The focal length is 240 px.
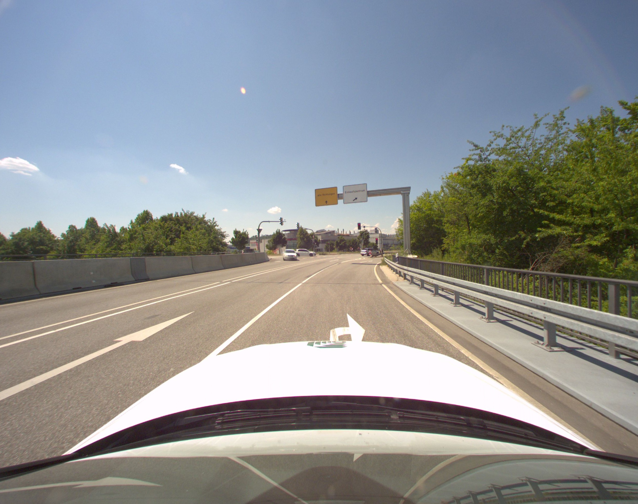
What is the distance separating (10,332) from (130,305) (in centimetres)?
232

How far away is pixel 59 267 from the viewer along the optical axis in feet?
28.4

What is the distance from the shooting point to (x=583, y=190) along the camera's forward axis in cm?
1220

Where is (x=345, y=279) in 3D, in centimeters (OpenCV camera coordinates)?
(118, 152, 1258)

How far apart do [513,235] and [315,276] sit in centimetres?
1170

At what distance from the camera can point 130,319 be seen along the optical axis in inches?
211

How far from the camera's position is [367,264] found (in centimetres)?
2542

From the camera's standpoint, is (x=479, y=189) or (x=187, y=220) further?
(x=187, y=220)

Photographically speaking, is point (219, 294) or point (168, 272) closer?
point (219, 294)

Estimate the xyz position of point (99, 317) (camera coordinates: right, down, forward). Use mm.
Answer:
(-5186, 1521, 5535)

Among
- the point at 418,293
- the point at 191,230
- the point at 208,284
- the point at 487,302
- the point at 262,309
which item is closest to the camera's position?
the point at 487,302

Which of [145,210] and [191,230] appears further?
[145,210]

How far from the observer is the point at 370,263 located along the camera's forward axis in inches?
1097

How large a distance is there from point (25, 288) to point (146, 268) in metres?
4.74

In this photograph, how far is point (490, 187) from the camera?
14.4m

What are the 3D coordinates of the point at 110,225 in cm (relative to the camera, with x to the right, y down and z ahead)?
(-3122, -365, 3495)

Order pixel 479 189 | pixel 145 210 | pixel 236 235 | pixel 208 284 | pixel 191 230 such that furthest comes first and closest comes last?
pixel 236 235
pixel 145 210
pixel 191 230
pixel 479 189
pixel 208 284

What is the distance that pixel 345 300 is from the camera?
742cm

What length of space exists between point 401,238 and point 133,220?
41.6 metres

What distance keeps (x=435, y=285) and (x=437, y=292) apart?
24 centimetres

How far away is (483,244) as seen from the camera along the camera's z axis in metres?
14.6

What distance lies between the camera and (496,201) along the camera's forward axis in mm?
13782

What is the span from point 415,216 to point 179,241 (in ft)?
81.2
